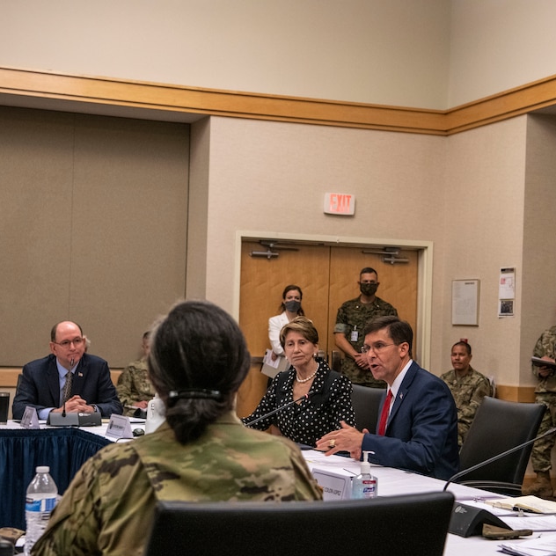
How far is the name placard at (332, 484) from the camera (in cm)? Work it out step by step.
Edge pixels: (312, 474), (354, 474)
Actual size ~ 13.1 cm
Size in the image = 354 - 312 = 42 px
Focal length ~ 980 px
Depth = focal length * actual size / size in the image = 980 * 13.1 / 42 = 305.7 cm
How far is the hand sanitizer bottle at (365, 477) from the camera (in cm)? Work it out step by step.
Edge pixels: (365, 451), (363, 498)
Actual size ~ 14.2 cm
Size in the image = sqrt((365 - 363)**2 + (498 - 451)**2) = 47 px
Depth = focal length * actual size / size in the image = 980 * 14.2 / 47 = 296.1 cm
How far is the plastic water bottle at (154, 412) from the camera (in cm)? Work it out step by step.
Edge pixels: (157, 395), (153, 432)
Actual size ~ 15.9 cm
Size in the image = sqrt((157 - 153)**2 + (432 - 395)**2) = 37 px
Depth = focal length * actual size / size in the image = 980 * 15.9 / 37 = 421.1 cm
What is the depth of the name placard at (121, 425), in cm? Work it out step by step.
Edge pixels: (105, 434), (133, 434)
Actual size ~ 13.9 cm
Size in the image = 133 - 105 = 28 px
Depth = focal length * actual size / size in the image = 980 * 13.9 / 28 = 486.5 cm
